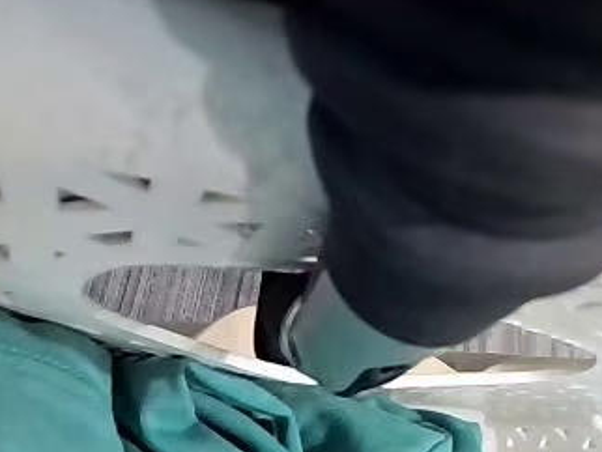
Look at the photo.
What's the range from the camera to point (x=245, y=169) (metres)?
approx. 0.071 metres
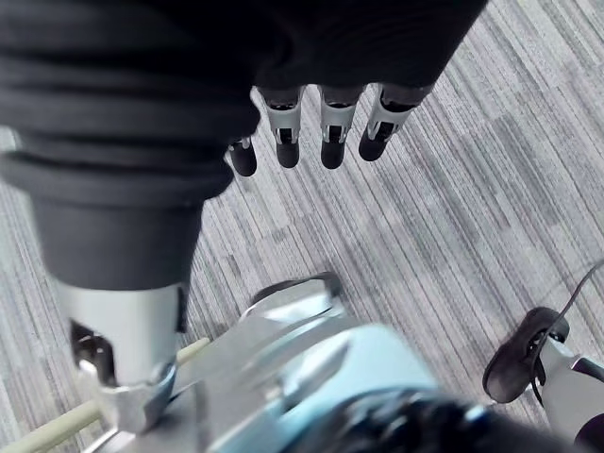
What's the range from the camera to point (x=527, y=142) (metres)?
approx. 0.548 metres
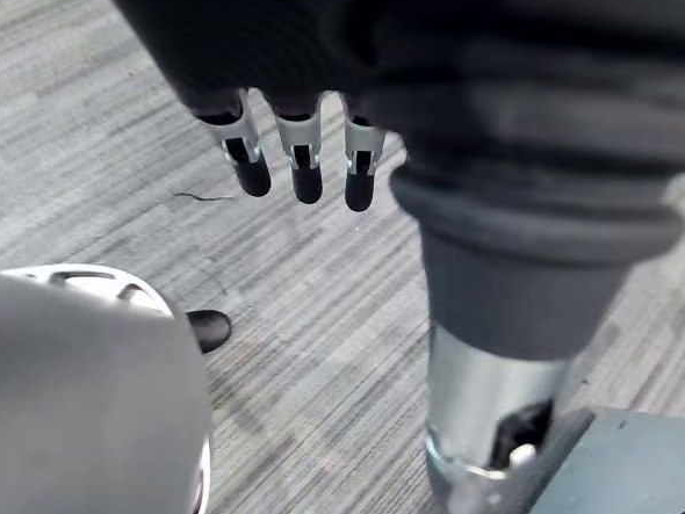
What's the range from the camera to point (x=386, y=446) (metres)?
approx. 0.564 metres
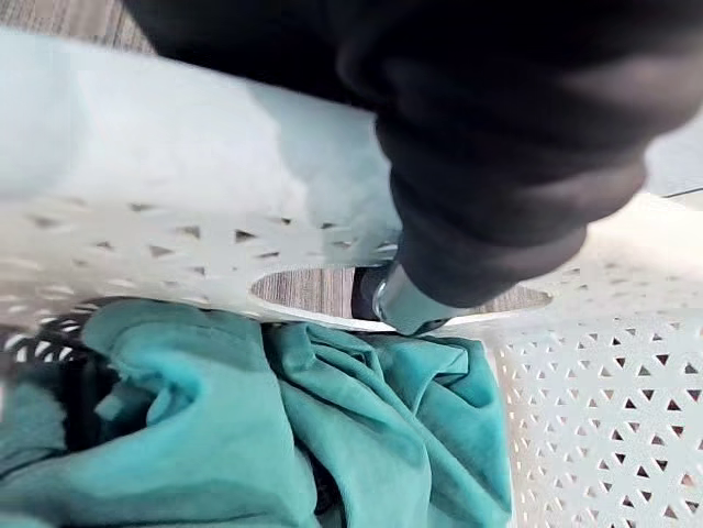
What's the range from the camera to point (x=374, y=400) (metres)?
approx. 0.134 metres
